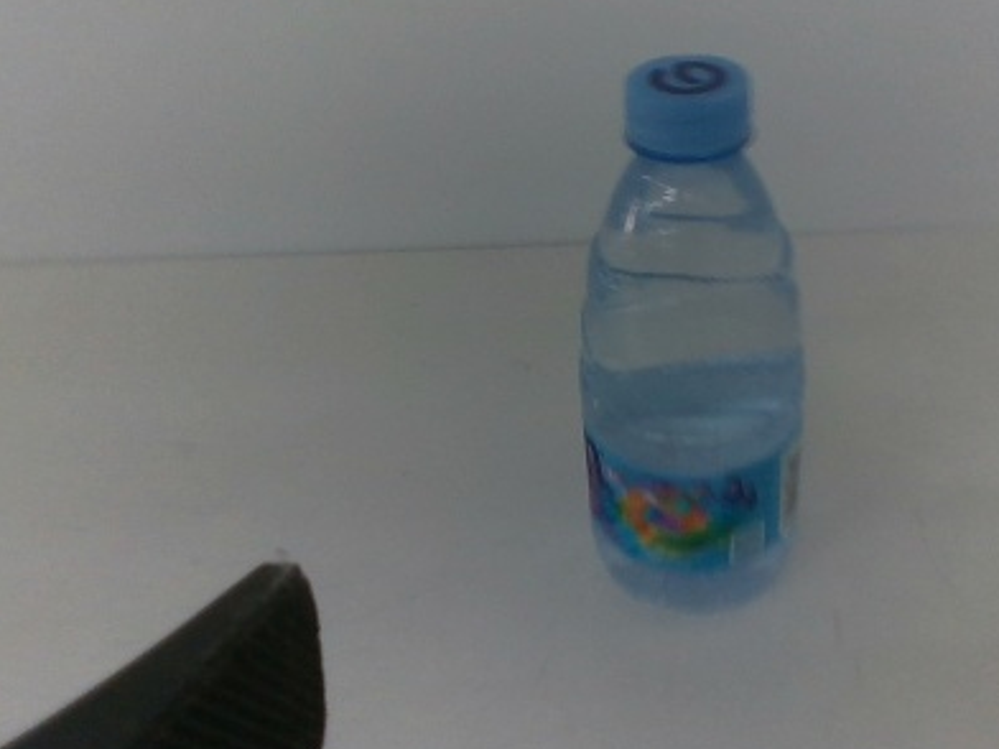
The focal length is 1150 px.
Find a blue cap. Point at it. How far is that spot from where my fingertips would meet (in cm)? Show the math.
Where the fingertips would meet: at (672, 649), depth ≈ 11.9 cm
Blue cap: at (691, 87), depth ≈ 29.4 cm
Ahead = object depth - fingertip depth = 29.4 - 11.9 = 17.5 cm
Right of the fingertips ≈ 1.5 cm
Down from the fingertips ≈ -9.6 cm
Distance = √(ahead² + right² + down²) = √(17.5² + 1.5² + (-9.6)²) = 20.0 cm
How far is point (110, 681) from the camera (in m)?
0.091
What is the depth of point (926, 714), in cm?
33.1
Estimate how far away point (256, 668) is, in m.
0.098
